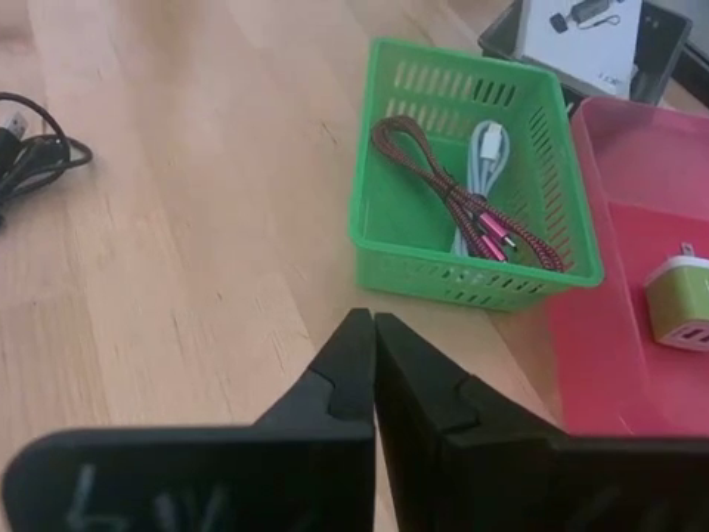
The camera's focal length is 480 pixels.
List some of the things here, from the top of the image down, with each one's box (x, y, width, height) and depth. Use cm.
- white box: [516, 0, 125, 99], 32.2 cm
- dark gray tray: [479, 0, 214, 114], 35.9 cm
- green plastic basket: [350, 38, 253, 272], 27.2 cm
- white usb cable: [452, 121, 59, 136], 28.7 cm

